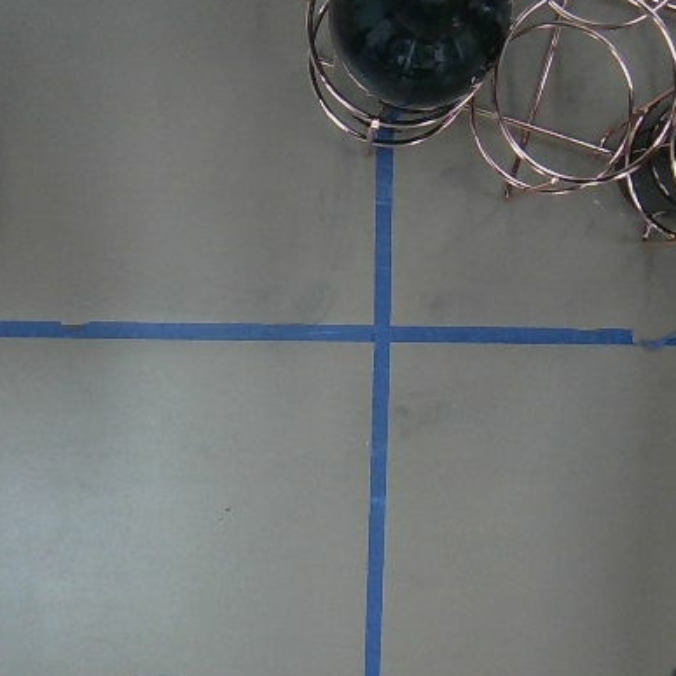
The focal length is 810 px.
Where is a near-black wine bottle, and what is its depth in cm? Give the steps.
Pixel: (418, 39)
Edges: (334, 41), (503, 41)
Size in the image = 503 - 334 = 169 px
Real size: about 6.6 cm
Depth = focal length * real size / size in the image = 810 * 6.6 / 169 = 31.6 cm
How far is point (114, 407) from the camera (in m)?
0.482
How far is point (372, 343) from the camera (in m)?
0.484
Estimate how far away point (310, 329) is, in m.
0.481
